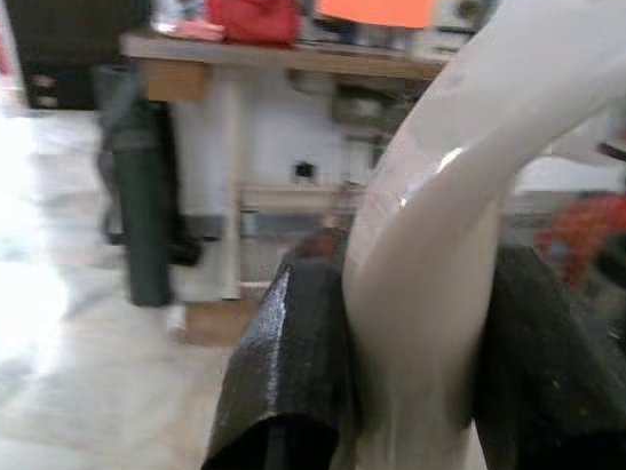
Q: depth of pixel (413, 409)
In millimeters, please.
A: 70 mm
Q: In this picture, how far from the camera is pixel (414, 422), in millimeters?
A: 72 mm
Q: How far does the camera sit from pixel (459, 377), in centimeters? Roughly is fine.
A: 7 cm
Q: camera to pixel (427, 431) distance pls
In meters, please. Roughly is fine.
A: 0.07 m
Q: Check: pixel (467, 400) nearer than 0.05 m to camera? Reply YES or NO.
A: NO
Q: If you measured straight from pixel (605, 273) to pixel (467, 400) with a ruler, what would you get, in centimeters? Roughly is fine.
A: 111 cm
